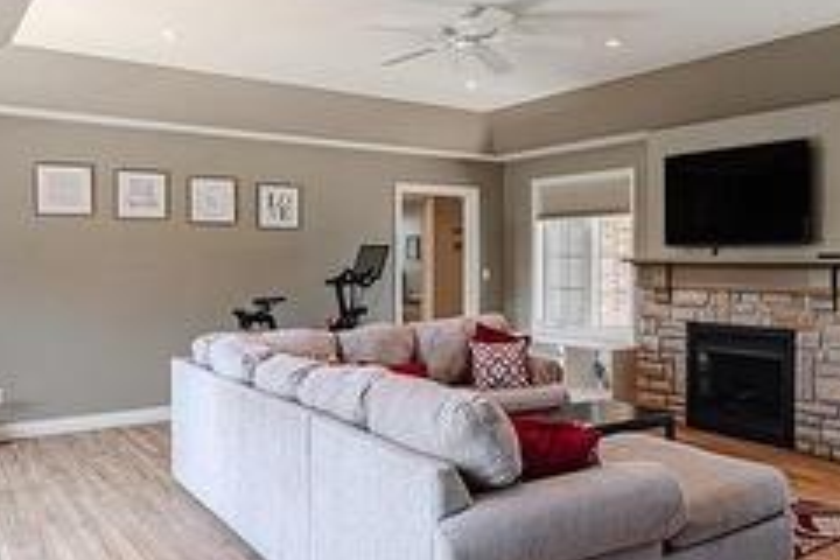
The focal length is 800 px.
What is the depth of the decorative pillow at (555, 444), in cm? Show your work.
Endpoints: (516, 440), (599, 440)
Actual span ~ 27.2 cm
Apparent span = 599 - 516 = 83 px
Depth = focal length * actual span / apparent span = 800 * 27.2 / 83 = 262.2 cm
